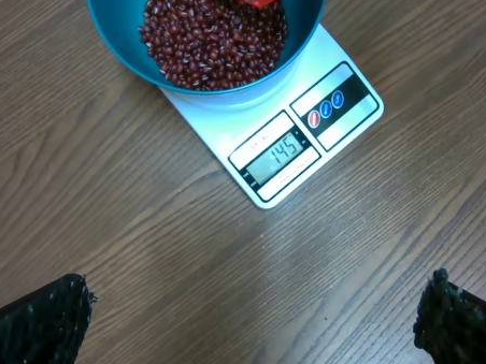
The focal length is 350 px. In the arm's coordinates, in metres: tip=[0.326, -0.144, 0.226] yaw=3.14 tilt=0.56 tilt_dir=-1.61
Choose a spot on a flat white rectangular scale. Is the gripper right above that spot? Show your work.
Flat white rectangular scale: pixel (201, 122)
Spot straight below the gripper: (253, 234)
Gap right in the picture ≈ -0.047 m
Gap up in the picture ≈ 0.099 m
Picture right, in the arm's axes = (cos(yaw), sin(yaw)) = (cos(3.14), sin(3.14)) = (-1.000, 0.002)
Picture up, in the arm's axes = (-sin(yaw), cos(yaw)) = (-0.002, -1.000)
Move = gap right × picture right + gap up × picture up = -0.047 × (-1.000, 0.002) + 0.099 × (-0.002, -1.000) = (0.047, -0.099) m
Goal = tip + move = (0.326, -0.144) + (0.047, -0.099) = (0.373, -0.243) m
Distance to move = √(0.047² + (-0.099)²) = 0.110 m
Lined up (within 0.02 m)? 0.110 ≥ 0.02, so no
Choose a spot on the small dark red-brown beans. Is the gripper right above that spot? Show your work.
Small dark red-brown beans: pixel (205, 42)
Spot straight below the gripper: (253, 234)
Gap right in the picture ≈ -0.039 m
Gap up in the picture ≈ 0.154 m
Picture right, in the arm's axes = (cos(yaw), sin(yaw)) = (cos(3.14), sin(3.14)) = (-1.000, 0.002)
Picture up, in the arm's axes = (-sin(yaw), cos(yaw)) = (-0.002, -1.000)
Move = gap right × picture right + gap up × picture up = -0.039 × (-1.000, 0.002) + 0.154 × (-0.002, -1.000) = (0.039, -0.154) m
Goal = tip + move = (0.326, -0.144) + (0.039, -0.154) = (0.365, -0.298) m
Distance to move = √(0.039² + (-0.154)²) = 0.159 m
Lined up (within 0.02 m)? 0.159 ≥ 0.02, so no
